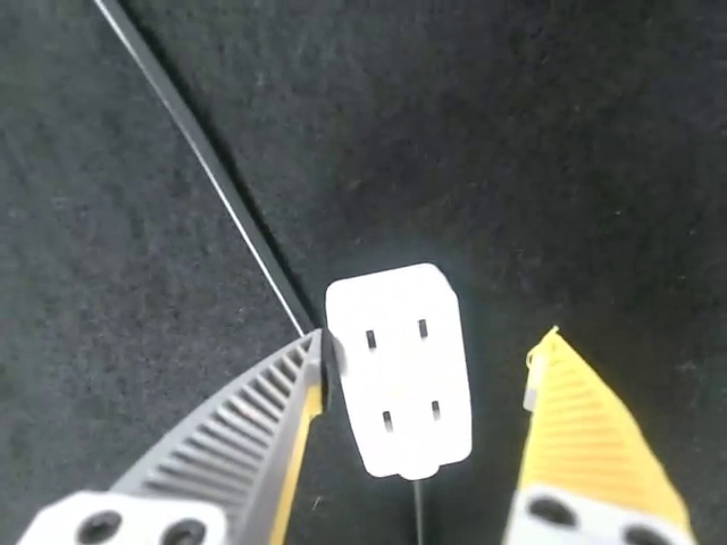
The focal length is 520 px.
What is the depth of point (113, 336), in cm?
13.7
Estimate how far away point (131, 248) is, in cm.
13.2
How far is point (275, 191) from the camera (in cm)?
12.9
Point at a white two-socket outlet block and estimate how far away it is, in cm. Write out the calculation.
Location: (394, 326)
Edges: (343, 387), (465, 362)
Apparent size = √((465 − 343)² + (387 − 362)²) = 125 px
Real size ≈ 2.9 cm
Distance from the camera = focal length × real size / apparent size = 520 × 2.9 / 125 = 12.1 cm
